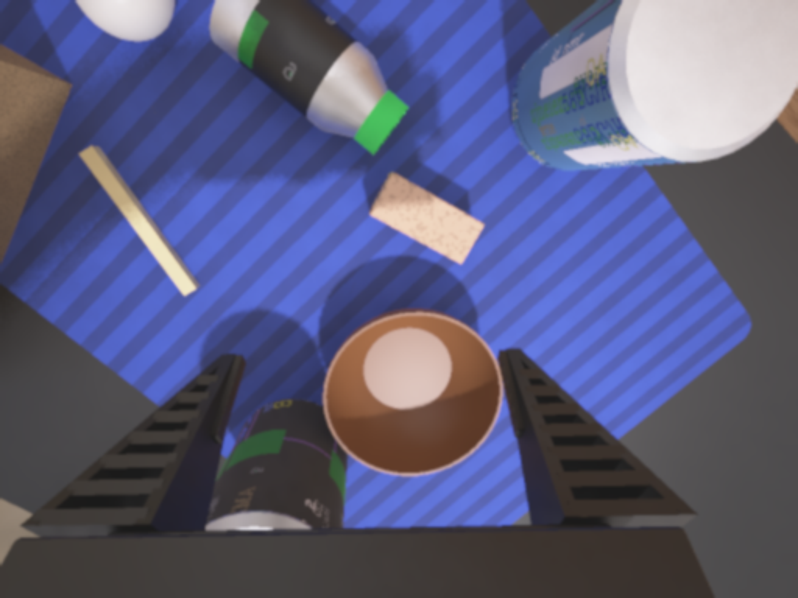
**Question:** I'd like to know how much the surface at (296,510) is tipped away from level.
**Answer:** 90°.

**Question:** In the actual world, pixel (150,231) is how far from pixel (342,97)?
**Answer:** 13.7 cm.

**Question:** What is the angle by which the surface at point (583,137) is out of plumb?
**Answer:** 0°.

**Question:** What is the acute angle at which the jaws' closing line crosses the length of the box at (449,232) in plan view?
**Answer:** 30°.

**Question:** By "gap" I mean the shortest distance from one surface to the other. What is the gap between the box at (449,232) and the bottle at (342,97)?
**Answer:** 1.3 cm.

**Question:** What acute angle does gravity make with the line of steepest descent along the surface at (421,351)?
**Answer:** 90°.

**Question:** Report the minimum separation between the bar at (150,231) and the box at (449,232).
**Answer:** 11.4 cm.

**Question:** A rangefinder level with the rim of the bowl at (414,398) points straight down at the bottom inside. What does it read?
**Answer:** 4.0 cm.

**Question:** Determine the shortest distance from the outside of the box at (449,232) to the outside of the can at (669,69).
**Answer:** 5.0 cm.

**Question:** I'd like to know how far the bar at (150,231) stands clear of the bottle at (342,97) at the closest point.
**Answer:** 9.0 cm.

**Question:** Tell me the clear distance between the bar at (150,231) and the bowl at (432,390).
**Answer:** 9.4 cm.

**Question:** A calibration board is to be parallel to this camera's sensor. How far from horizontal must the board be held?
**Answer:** 16°.

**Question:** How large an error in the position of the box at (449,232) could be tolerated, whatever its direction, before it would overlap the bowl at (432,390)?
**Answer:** 3.0 cm.

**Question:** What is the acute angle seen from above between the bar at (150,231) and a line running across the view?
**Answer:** 61°.

